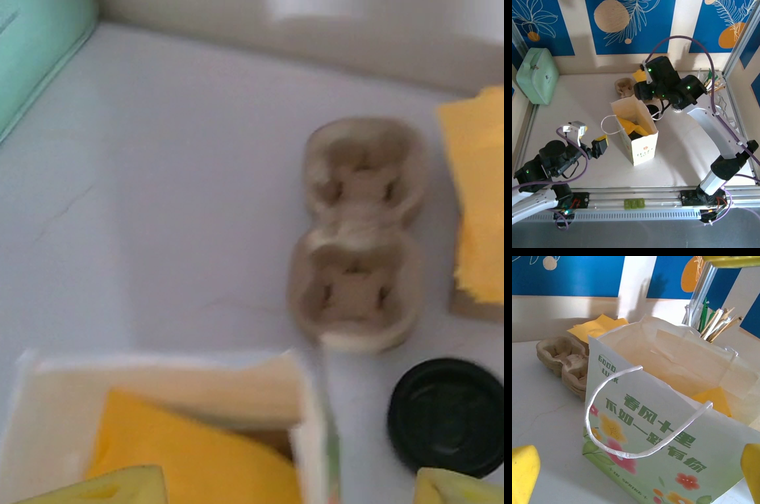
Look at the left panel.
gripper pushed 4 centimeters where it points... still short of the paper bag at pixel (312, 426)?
yep
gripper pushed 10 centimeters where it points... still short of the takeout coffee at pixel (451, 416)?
yep
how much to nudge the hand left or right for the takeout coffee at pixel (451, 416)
Should be 12.2 centimeters to the right.
